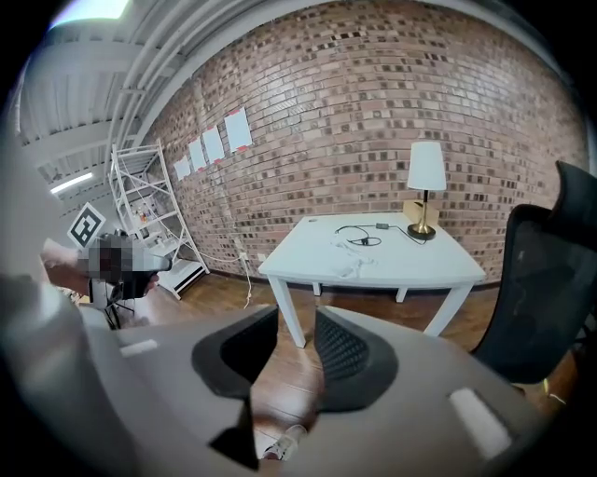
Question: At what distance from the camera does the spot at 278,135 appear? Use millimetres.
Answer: ~811 mm

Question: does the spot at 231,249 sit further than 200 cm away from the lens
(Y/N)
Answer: N

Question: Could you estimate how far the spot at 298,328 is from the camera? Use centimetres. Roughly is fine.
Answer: ~77 cm

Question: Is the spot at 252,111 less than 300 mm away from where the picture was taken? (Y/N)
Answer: N

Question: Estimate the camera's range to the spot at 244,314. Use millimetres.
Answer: ~85 mm

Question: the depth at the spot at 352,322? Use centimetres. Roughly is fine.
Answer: ~8 cm

